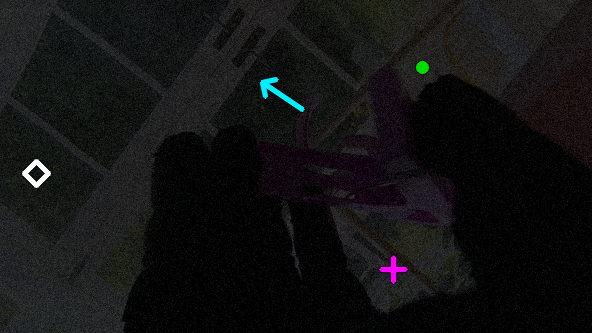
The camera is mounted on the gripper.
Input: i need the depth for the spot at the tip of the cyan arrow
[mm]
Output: 431 mm.
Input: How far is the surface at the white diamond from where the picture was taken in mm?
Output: 456 mm.
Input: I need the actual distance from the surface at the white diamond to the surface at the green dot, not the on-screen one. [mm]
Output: 728 mm.
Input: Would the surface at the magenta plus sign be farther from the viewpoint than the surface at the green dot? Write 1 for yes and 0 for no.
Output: 1
